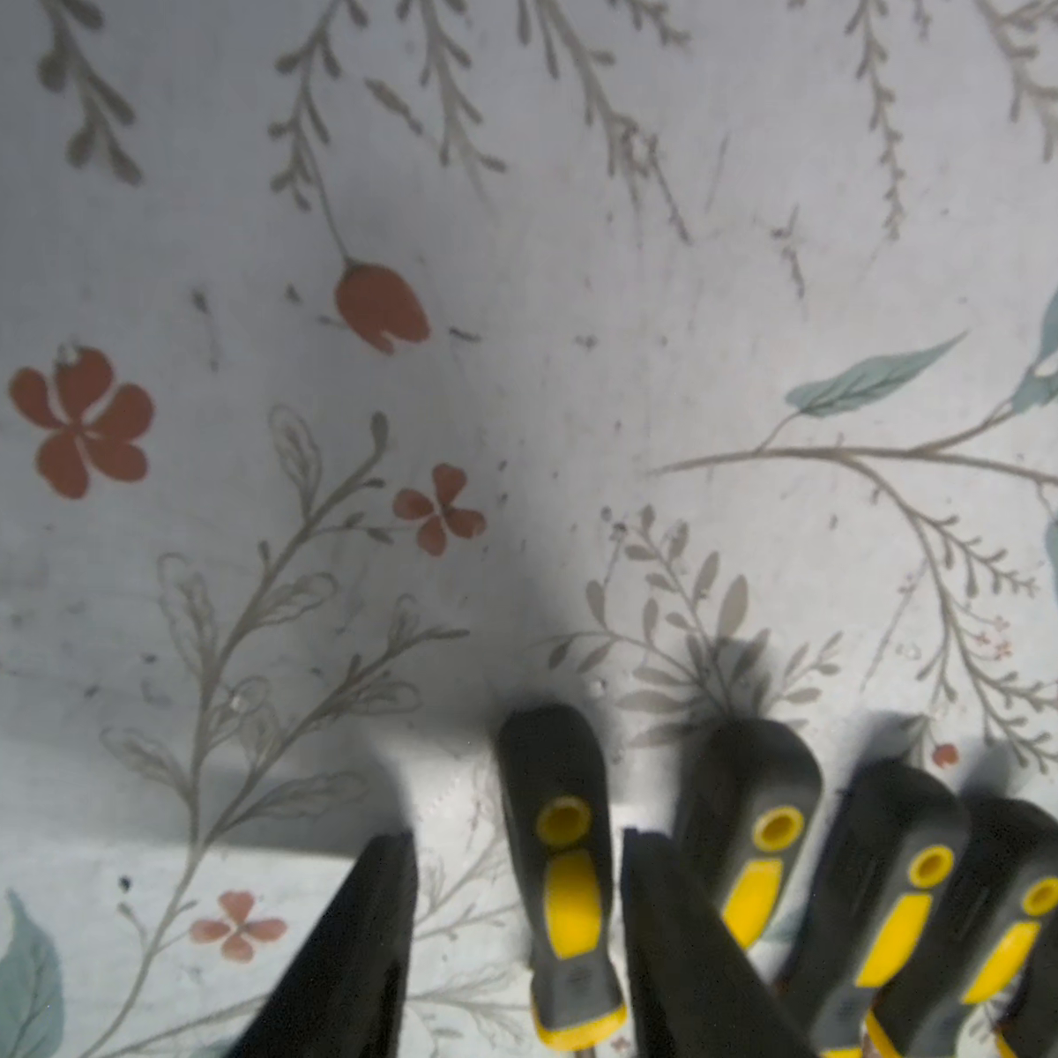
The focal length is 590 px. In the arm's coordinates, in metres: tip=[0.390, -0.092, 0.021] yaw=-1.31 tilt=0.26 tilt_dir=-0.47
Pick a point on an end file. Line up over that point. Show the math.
End file: at (568, 878)
Where the gripper would land: (509, 864)
Gap right in the image: about 0.007 m
Gap up in the image: about 0.006 m, ignoring height (the point only appears below the landing spot because of the viewpoint)
Image right, in the arm's axes = (cos(yaw), sin(yaw)) = (cos(-1.31), sin(-1.31)) = (0.258, -0.966)
Image up, in the arm's axes = (-sin(yaw), cos(yaw)) = (0.966, 0.258)
Move = gap right * image right + gap up * image up = 0.007 * (0.258, -0.966) + 0.006 * (0.966, 0.258) = (0.008, -0.005) m
New position = tip + move = (0.390, -0.092) + (0.008, -0.005) = (0.398, -0.097) m
Length of the move = sqrt(0.008^2 + (-0.005)^2) = 0.009 m
Already lined up (within 0.02 m)? 0.009 < 0.02, so yes
